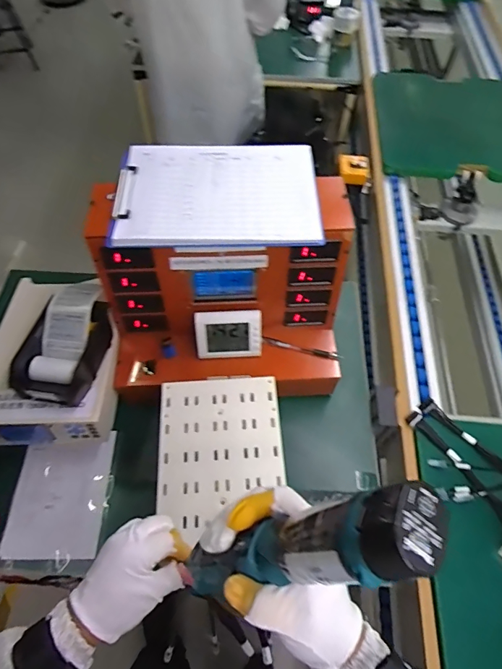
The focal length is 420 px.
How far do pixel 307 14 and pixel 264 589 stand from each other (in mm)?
2046

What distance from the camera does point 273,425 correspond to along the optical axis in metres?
0.62

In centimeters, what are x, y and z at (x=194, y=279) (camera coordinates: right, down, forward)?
(-9.3, -9.1, 69.1)

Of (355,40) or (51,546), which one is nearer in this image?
(51,546)

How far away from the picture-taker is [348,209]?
641mm

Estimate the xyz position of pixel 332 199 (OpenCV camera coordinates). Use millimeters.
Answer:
(126, -210, 648)

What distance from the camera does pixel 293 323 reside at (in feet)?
2.57

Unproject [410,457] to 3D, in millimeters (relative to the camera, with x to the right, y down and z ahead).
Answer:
(277, 214, 727)

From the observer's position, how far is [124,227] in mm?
606

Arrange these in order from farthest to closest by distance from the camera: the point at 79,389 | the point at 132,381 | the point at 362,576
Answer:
the point at 132,381 > the point at 79,389 > the point at 362,576

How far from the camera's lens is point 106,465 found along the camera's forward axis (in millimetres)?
735

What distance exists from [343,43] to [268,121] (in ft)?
1.42

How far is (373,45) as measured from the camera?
1.60m

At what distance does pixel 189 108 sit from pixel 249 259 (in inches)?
34.33

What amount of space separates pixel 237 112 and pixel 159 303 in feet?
3.04

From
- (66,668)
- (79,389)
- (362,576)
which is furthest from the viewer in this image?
(79,389)

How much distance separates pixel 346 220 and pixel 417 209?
0.67 meters

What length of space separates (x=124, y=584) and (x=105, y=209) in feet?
1.70

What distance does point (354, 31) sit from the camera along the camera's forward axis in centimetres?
155.9

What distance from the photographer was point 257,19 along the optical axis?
122.3cm

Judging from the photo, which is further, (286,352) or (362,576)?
(286,352)

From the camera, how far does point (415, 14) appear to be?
1.85 meters

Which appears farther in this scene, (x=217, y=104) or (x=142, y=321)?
(x=217, y=104)
